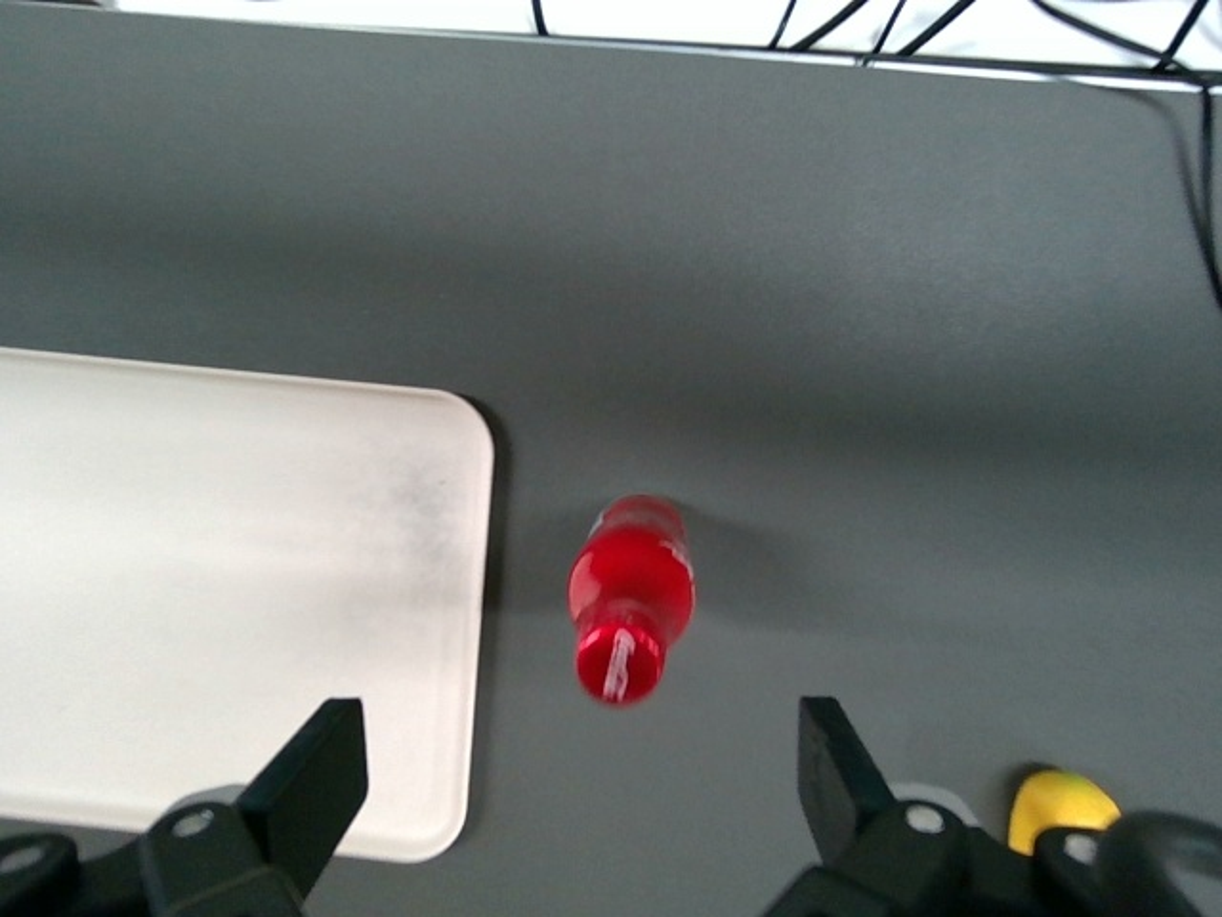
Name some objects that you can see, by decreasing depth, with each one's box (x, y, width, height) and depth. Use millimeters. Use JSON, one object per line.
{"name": "white plastic tray", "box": [0, 348, 493, 514], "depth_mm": 414}
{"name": "yellow object", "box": [1008, 770, 113, 86], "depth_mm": 384}
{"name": "red bottle", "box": [567, 495, 128, 210], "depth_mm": 246}

